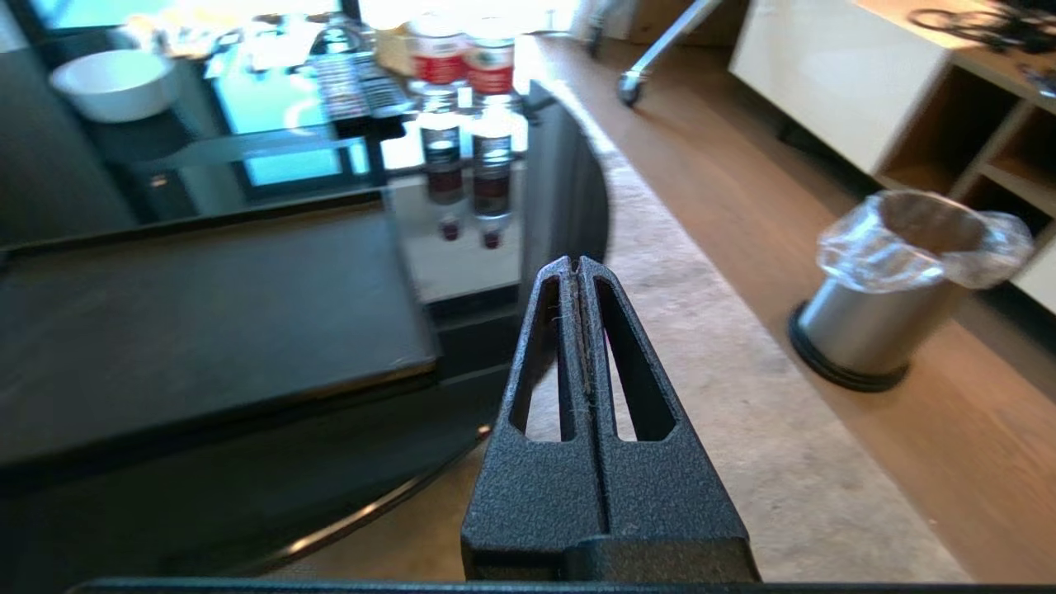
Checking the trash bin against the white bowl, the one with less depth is the white bowl.
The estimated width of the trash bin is 9.0 inches.
